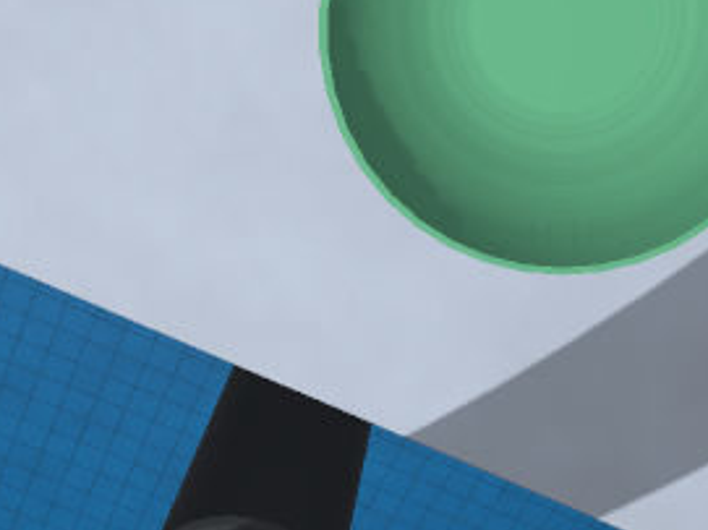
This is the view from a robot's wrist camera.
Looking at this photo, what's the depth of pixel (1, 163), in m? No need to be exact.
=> About 0.49 m
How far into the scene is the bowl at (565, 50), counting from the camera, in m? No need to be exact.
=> About 0.43 m
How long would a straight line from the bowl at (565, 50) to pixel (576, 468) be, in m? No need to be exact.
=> About 0.20 m
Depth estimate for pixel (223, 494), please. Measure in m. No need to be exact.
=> About 0.54 m
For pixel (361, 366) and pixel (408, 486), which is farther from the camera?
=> Pixel (408, 486)
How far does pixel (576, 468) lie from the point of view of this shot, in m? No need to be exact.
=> About 0.51 m
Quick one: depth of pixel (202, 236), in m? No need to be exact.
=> About 0.49 m
